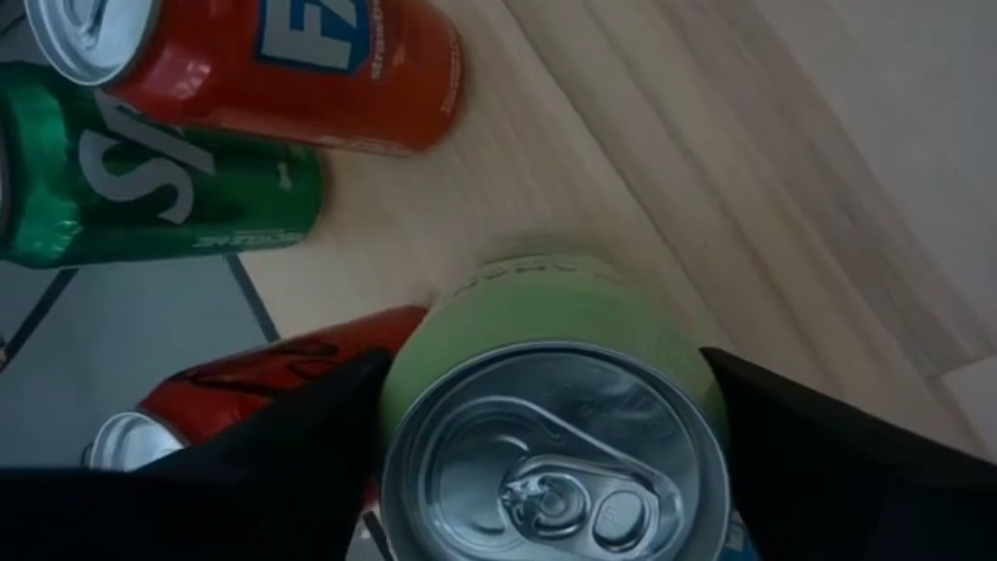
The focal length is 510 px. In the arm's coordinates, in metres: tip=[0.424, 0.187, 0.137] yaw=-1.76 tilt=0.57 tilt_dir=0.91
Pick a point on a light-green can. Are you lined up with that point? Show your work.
Light-green can: pixel (553, 454)
Where the gripper would land: (548, 373)
Offset right in the image ≈ 0.013 m
Offset up in the image ≈ -0.005 m
Image right, in the arm's axes = (cos(yaw), sin(yaw)) = (cos(-1.76), sin(-1.76)) = (-0.188, -0.982)
Image up, in the arm's axes = (-sin(yaw), cos(yaw)) = (0.982, -0.188)
Move = offset right * image right + offset up * image up = 0.013 * (-0.188, -0.982) + (-0.005) * (0.982, -0.188) = (-0.007, -0.012) m
New position = tip + move = (0.424, 0.187) + (-0.007, -0.012) = (0.417, 0.175) m
Length of the move = sqrt((-0.007)^2 + (-0.012)^2) = 0.014 m
Lined up (within 0.02 m)? 0.014 < 0.02, so yes
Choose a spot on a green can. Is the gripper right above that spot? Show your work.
Green can: pixel (173, 204)
Where the gripper would land: (548, 373)
Offset right in the image ≈ -0.143 m
Offset up in the image ≈ 0.042 m
Image right, in the arm's axes = (cos(yaw), sin(yaw)) = (cos(-1.76), sin(-1.76)) = (-0.188, -0.982)
Image up, in the arm's axes = (-sin(yaw), cos(yaw)) = (0.982, -0.188)
Move = offset right * image right + offset up * image up = -0.143 * (-0.188, -0.982) + 0.042 * (0.982, -0.188) = (0.068, 0.133) m
New position = tip + move = (0.424, 0.187) + (0.068, 0.133) = (0.492, 0.320) m
Length of the move = sqrt(0.068^2 + 0.133^2) = 0.149 m
Lined up (within 0.02 m)? 0.149 >= 0.02, so no
